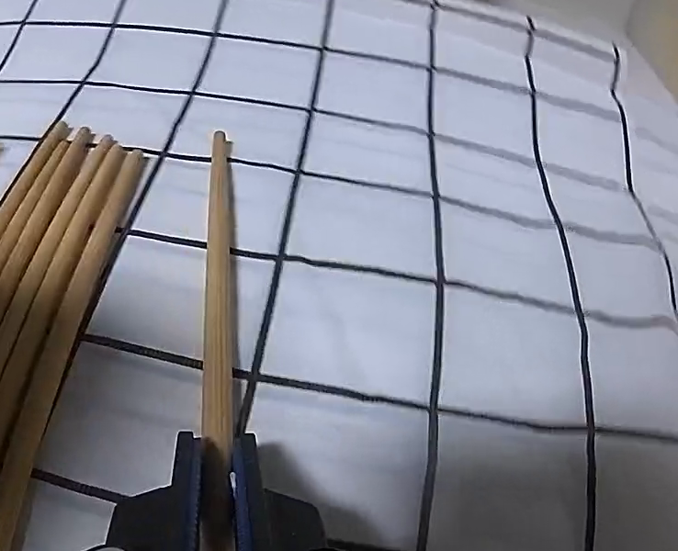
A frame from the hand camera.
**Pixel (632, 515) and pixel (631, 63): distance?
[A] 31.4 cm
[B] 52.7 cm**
[A] 31.4 cm

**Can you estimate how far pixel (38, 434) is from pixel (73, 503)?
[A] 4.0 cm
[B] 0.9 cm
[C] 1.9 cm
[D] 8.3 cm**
[C] 1.9 cm

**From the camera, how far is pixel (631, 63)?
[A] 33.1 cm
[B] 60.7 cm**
[A] 33.1 cm

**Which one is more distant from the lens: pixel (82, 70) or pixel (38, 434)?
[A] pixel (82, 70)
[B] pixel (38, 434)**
[A] pixel (82, 70)

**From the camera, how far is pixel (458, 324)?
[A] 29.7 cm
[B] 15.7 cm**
[B] 15.7 cm

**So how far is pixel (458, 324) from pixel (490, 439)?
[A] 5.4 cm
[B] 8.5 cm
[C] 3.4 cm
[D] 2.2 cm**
[C] 3.4 cm

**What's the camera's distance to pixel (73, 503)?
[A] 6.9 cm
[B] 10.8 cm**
[B] 10.8 cm

